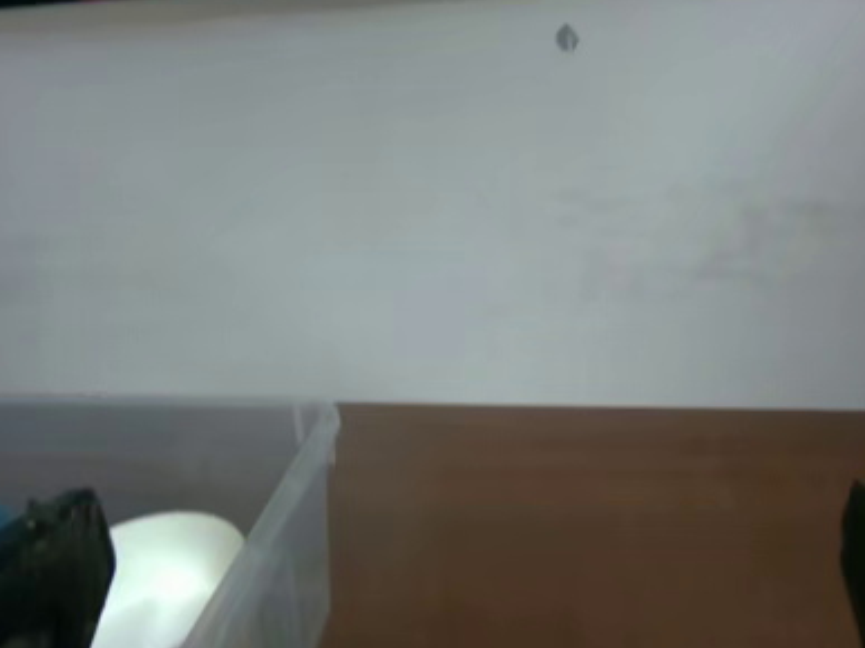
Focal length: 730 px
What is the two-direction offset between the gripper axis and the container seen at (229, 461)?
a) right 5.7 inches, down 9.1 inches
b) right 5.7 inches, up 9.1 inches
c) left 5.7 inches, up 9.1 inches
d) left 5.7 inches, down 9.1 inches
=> d)
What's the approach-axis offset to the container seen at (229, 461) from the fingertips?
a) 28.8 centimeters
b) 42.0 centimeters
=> a)
